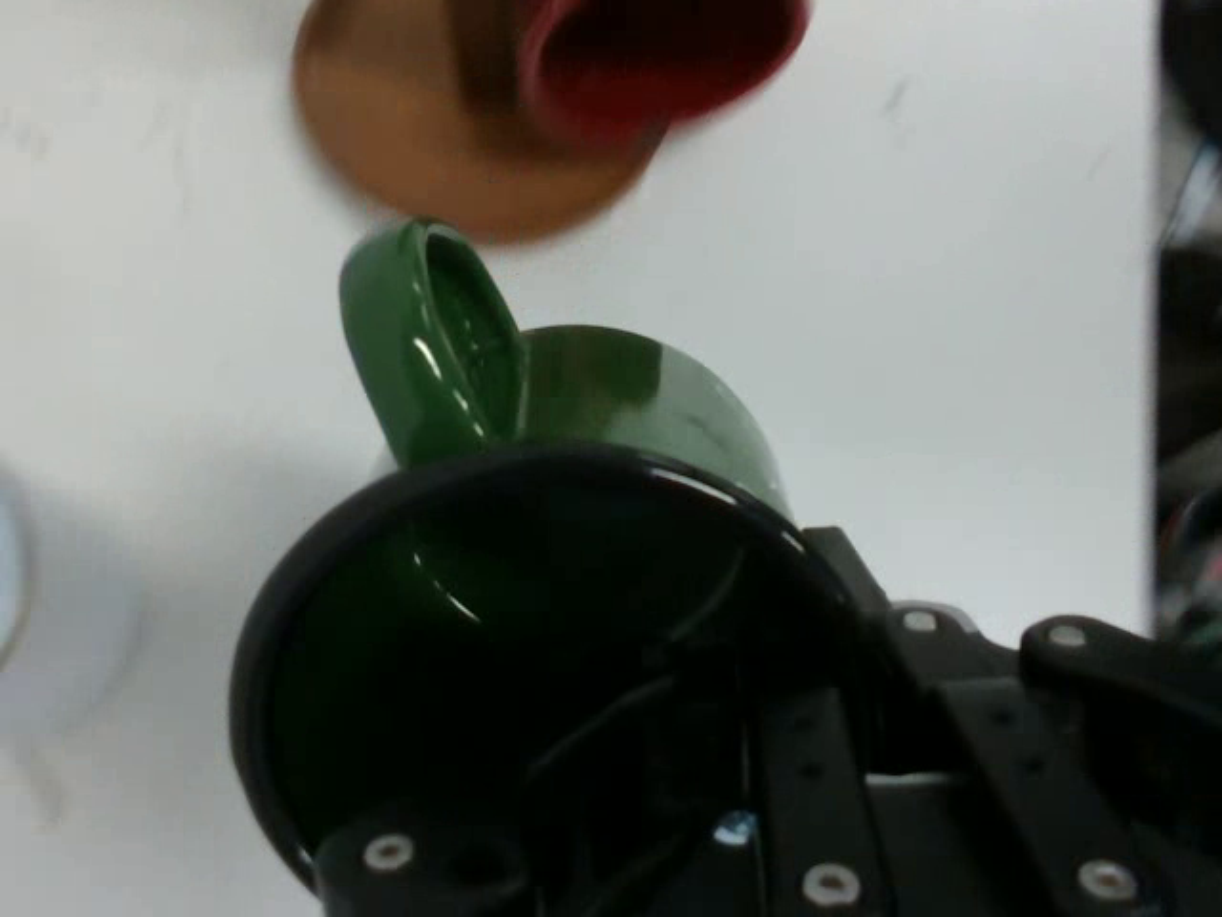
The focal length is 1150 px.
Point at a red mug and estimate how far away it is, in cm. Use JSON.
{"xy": [613, 71], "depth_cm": 42.2}
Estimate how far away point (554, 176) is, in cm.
44.5
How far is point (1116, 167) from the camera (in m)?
0.473
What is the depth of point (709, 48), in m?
0.418
